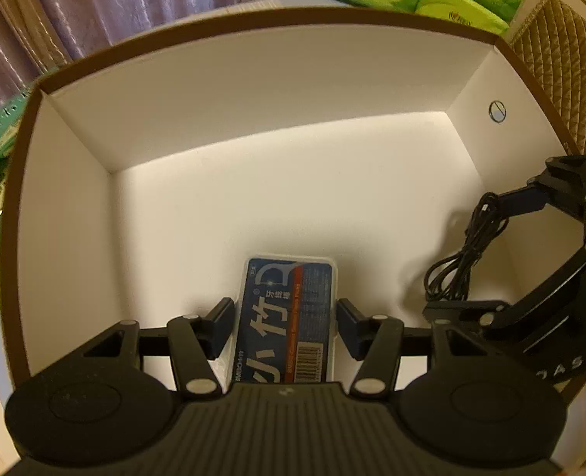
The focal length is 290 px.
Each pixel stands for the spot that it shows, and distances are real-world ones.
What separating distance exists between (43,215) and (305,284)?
146mm

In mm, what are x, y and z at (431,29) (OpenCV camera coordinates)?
(98, -145, 144)

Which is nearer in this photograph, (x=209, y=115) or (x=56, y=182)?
(x=56, y=182)

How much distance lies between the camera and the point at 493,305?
11.0 cm

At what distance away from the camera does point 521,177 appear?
0.19 metres

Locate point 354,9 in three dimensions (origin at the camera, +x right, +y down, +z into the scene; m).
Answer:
(0.037, -0.134, 0.126)

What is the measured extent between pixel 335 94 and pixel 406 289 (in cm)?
15.9

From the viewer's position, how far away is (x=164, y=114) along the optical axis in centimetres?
16.8

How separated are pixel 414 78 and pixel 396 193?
0.332ft

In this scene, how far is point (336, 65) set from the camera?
170 millimetres

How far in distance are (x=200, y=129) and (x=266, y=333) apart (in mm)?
154

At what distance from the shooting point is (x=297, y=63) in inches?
6.35

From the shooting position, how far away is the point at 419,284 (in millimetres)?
205

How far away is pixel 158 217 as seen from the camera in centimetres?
20.1

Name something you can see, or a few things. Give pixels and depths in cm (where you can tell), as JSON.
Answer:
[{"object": "blue label", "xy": [287, 297], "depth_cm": 14.8}, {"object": "quilted cushion", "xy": [554, 46]}]

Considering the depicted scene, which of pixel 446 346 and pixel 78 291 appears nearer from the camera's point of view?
pixel 446 346

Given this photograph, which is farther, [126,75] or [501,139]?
[501,139]

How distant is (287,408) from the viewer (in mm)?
54
